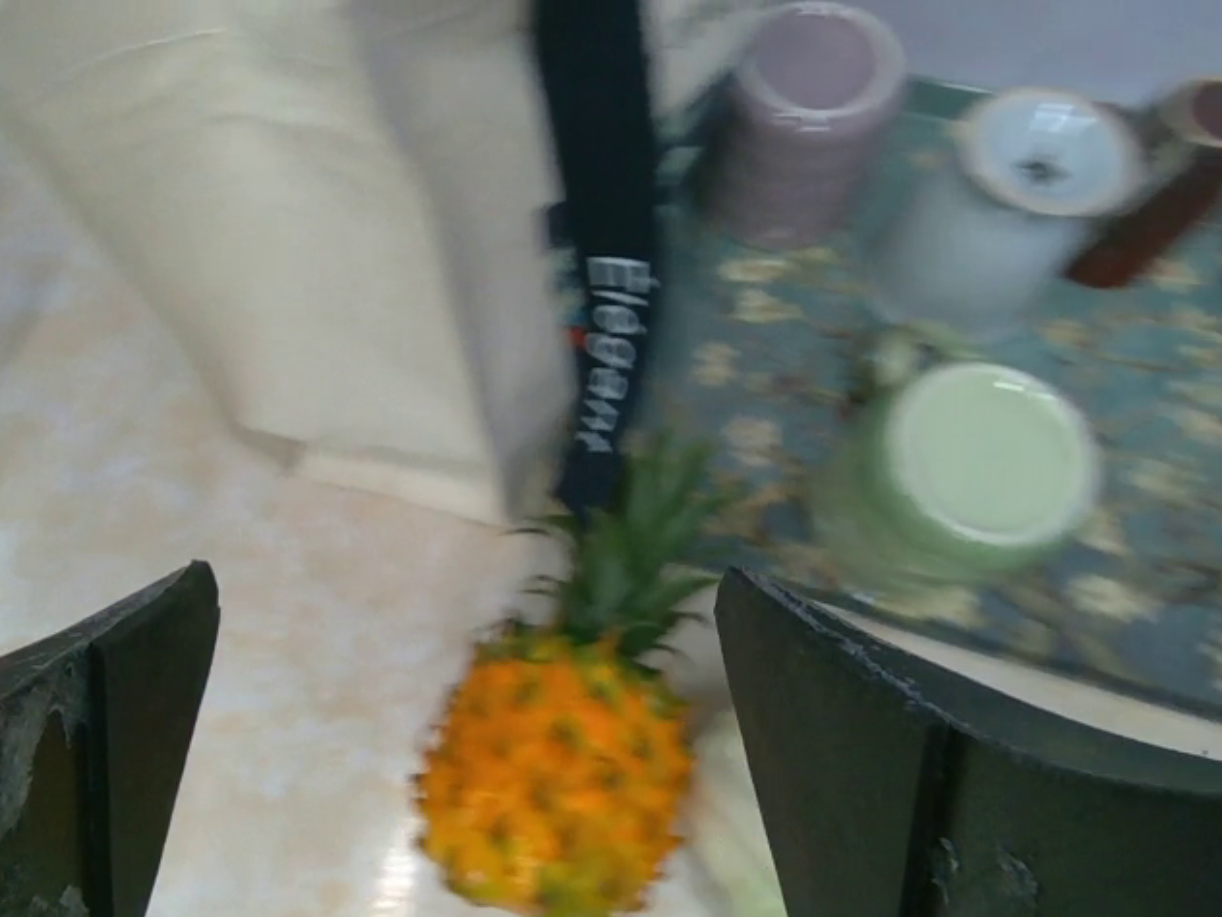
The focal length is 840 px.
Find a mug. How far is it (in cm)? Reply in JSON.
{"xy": [952, 492], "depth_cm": 30.7}
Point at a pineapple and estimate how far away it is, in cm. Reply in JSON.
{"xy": [553, 772], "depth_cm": 27.6}
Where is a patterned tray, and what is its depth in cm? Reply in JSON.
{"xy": [1163, 614], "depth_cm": 37.2}
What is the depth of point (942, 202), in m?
0.366
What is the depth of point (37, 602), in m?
0.407
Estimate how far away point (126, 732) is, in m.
0.110
